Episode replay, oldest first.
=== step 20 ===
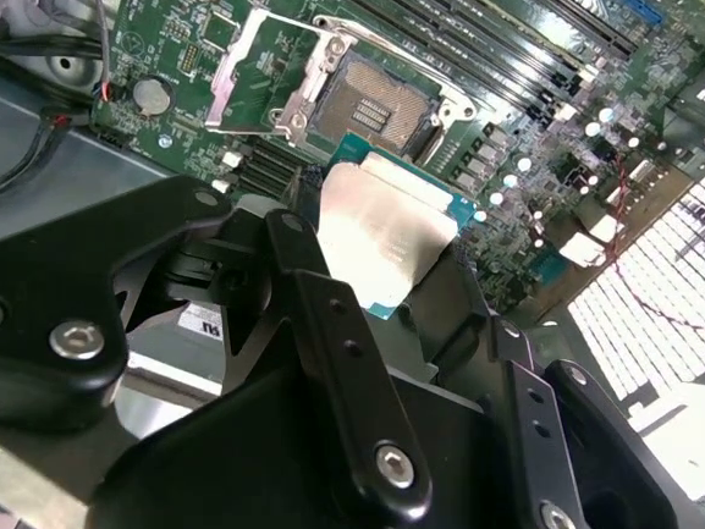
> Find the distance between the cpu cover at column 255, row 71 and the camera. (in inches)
10.3
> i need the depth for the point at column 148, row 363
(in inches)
7.1
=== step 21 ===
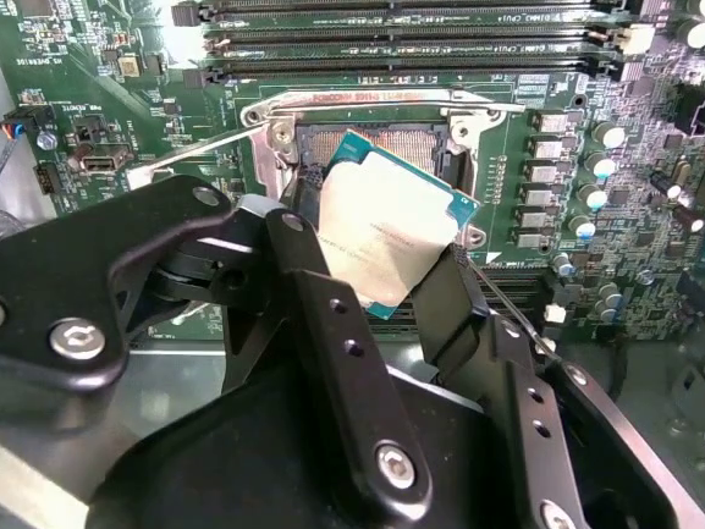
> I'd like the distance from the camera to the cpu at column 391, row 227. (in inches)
5.9
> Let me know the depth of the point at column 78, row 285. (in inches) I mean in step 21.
2.7
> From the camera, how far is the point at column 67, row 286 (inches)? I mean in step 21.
2.7
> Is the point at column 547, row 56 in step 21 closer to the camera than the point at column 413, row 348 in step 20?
yes
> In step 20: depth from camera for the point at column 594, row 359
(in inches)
10.8
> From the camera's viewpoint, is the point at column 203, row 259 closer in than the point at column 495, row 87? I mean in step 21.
yes
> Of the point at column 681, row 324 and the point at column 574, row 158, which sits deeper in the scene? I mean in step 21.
point at column 681, row 324
